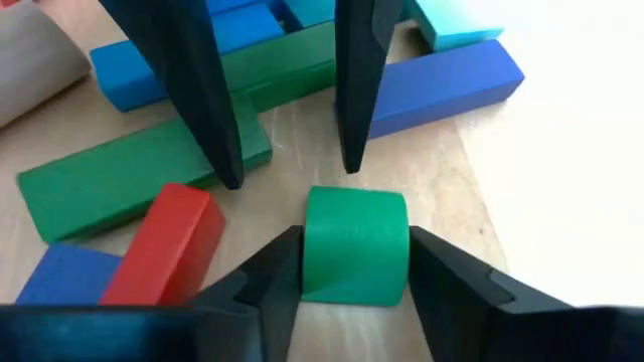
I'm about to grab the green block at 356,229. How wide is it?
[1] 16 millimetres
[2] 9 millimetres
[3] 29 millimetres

[3]

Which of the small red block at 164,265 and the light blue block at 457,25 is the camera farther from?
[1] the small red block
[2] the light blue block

[2]

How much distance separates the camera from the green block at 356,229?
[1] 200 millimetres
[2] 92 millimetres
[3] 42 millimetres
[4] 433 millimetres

[2]

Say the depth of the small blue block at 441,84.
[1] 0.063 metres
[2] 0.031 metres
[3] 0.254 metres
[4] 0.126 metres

[4]

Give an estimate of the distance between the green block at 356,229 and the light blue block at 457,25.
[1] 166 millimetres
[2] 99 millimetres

[2]

